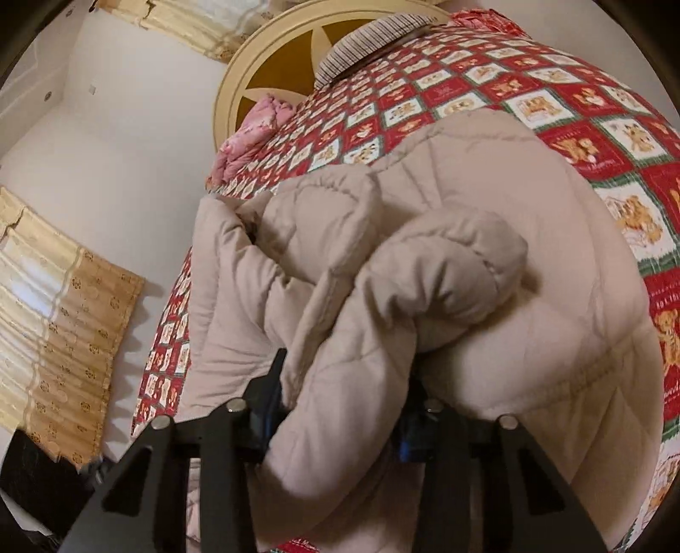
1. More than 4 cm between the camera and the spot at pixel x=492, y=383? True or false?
true
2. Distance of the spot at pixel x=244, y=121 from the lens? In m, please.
approx. 1.212 m
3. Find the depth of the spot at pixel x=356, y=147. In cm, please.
approx. 38.9 cm
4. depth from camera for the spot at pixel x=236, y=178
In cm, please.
approx. 106.5 cm
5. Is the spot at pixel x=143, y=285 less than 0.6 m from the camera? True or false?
false
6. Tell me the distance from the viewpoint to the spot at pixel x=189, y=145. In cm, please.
approx. 151.0 cm
